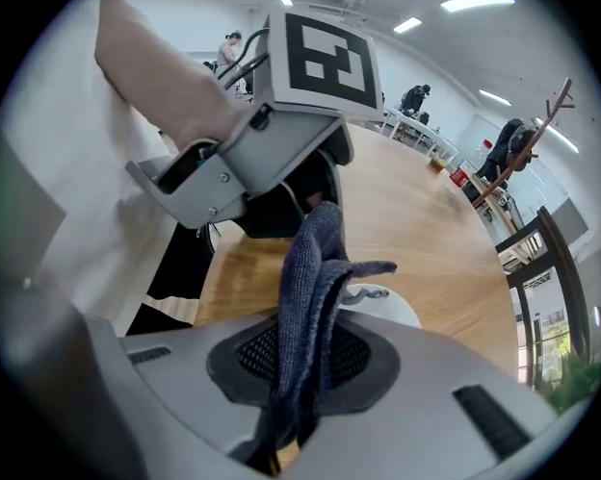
Where along the depth axis is the dark blue cloth at <316, 280>, counting from the camera (cm)? No need to be exact. Say it as you would aloud.
Answer:
Seven centimetres.
Pixel <438, 201> nearer to the lens than the plate at <389, 305>?
Answer:
No.
Does pixel <422, 233> appear deeper in the image than pixel <406, 173>?
Answer:
No.
Need the closer of pixel <263, 141> and pixel <392, 205> to the camera.
Answer:
Pixel <263, 141>.
